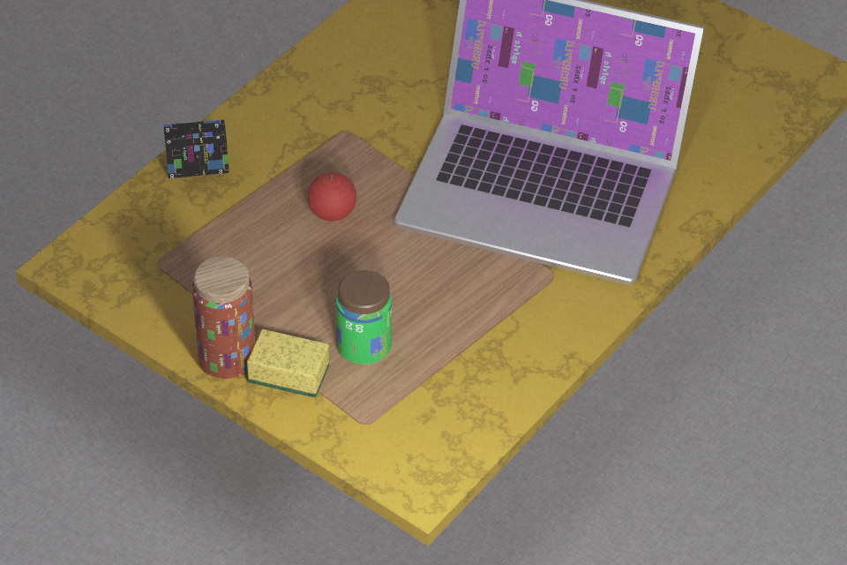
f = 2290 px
The 3D distance between the box at pixel (x=196, y=148) and the sponge at pixel (x=288, y=363) comes to 0.38 meters.
The camera sees the spot at (x=280, y=387) at a depth of 2.78 meters.
Seen from the camera, the jar at pixel (x=223, y=316) lies at a depth of 2.70 meters.
The camera's distance to the box at pixel (x=196, y=148) comes out to 2.99 meters.
The spot at (x=339, y=555) and the spot at (x=463, y=88) are 0.87 meters apart.
